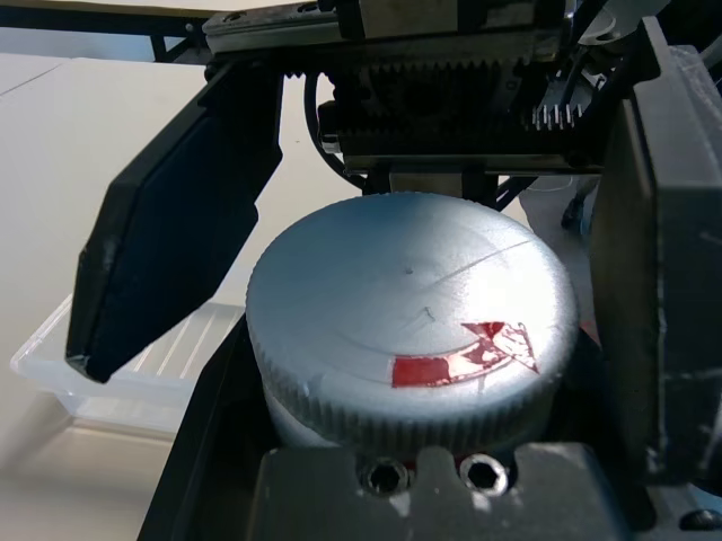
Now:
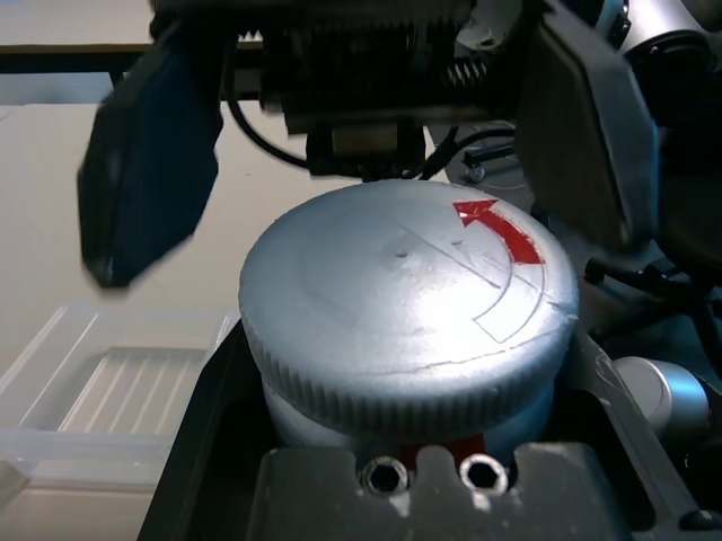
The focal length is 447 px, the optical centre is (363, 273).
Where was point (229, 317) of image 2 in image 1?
hidden
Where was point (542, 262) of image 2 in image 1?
moved
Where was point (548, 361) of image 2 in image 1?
on the gripper
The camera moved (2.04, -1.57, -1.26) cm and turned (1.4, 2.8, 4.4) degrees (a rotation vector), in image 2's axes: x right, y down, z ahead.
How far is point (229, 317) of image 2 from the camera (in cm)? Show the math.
Match in image 1: hidden, so can't triangulate
Estimated depth ~ 32.0 cm
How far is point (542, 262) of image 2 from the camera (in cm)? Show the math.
Match in image 1: it moved, so can't triangulate
Estimated depth ~ 8.9 cm
